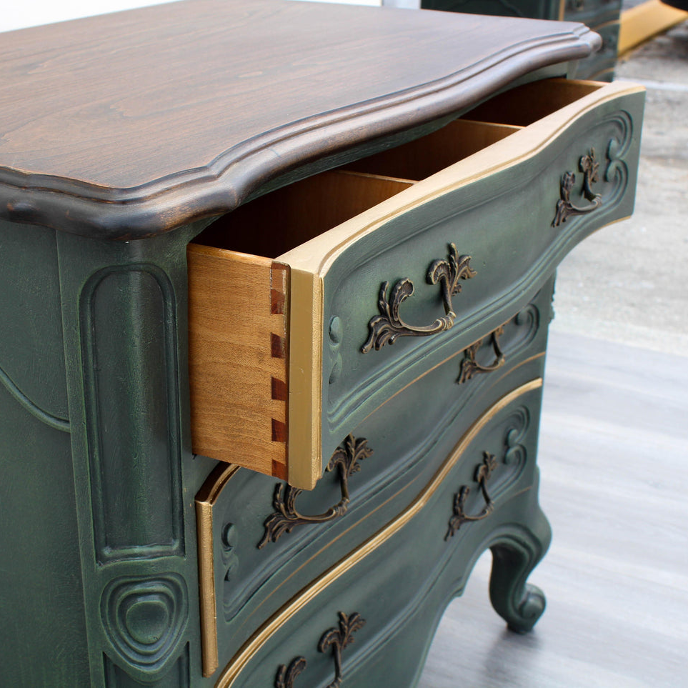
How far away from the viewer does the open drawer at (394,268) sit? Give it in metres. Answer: 1.22 m
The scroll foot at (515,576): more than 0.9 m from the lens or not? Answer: yes
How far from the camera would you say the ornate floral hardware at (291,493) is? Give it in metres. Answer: 1.34 m
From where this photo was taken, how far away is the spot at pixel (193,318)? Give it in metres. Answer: 1.15 m
